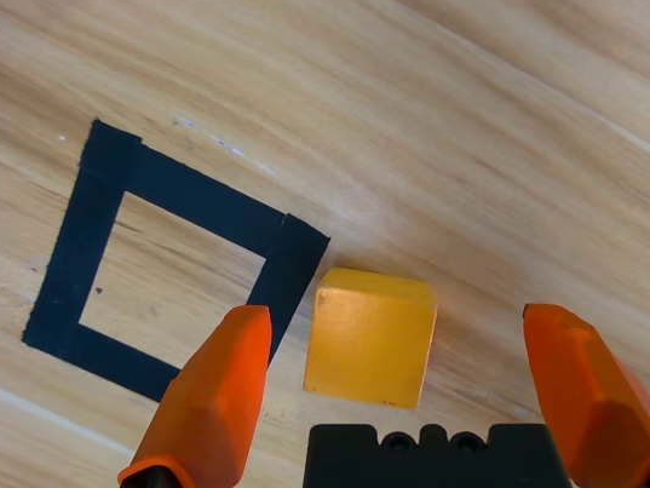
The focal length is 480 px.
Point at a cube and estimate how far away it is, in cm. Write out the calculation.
Position in the image: (368, 338)
Edge pixels: (311, 328), (429, 346)
Size in pixels = √((429 - 311)² + (346 - 328)²) = 119 px
True size ≈ 4.0 cm
Distance from the camera = focal length × true size / size in pixels = 480 × 4.0 / 119 = 16.1 cm
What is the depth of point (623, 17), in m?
0.166
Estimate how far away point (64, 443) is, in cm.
21.7
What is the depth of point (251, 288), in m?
0.196
